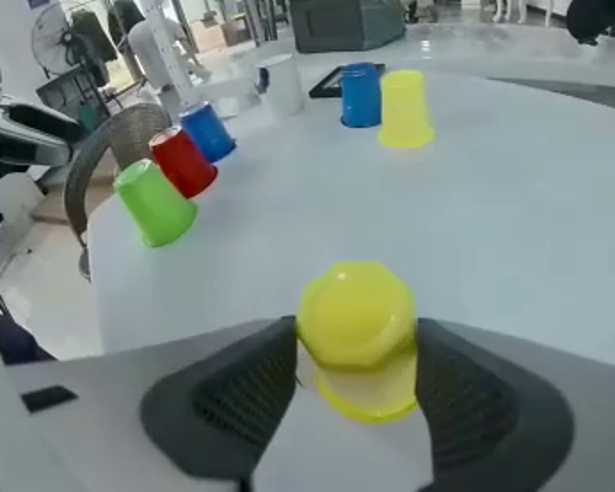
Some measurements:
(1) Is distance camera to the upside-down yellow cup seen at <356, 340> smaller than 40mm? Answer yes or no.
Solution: No
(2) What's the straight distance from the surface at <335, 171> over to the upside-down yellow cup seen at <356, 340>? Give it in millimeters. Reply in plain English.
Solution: The distance from the surface at <335, 171> to the upside-down yellow cup seen at <356, 340> is 229mm.
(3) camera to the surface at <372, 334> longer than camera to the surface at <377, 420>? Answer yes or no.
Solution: No
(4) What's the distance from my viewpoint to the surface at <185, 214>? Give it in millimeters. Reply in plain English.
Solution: The distance from the camera to the surface at <185, 214> is 297mm.
